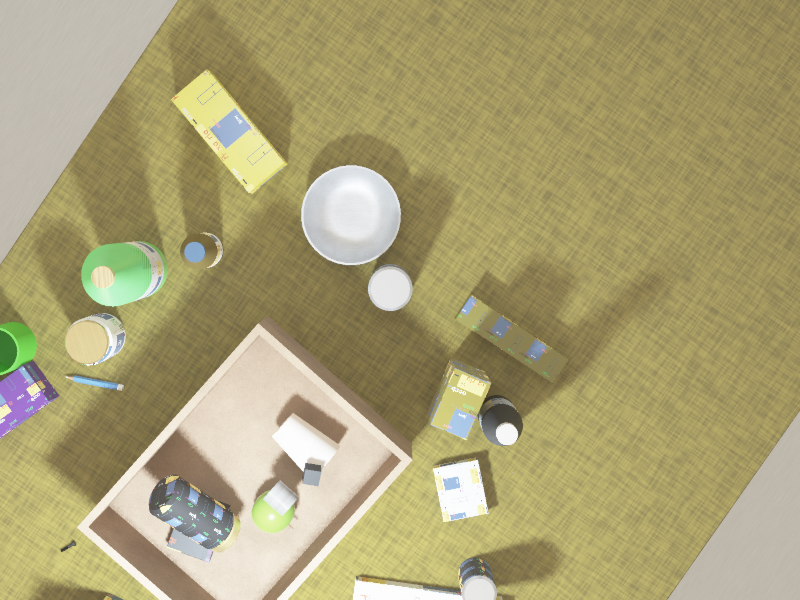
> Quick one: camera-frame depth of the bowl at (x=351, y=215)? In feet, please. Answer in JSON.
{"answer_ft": 8.0}
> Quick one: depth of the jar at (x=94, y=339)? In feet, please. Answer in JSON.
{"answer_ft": 7.6}
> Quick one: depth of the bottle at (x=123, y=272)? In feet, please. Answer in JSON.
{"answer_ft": 7.1}
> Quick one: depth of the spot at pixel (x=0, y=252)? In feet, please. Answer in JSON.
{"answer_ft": 10.5}
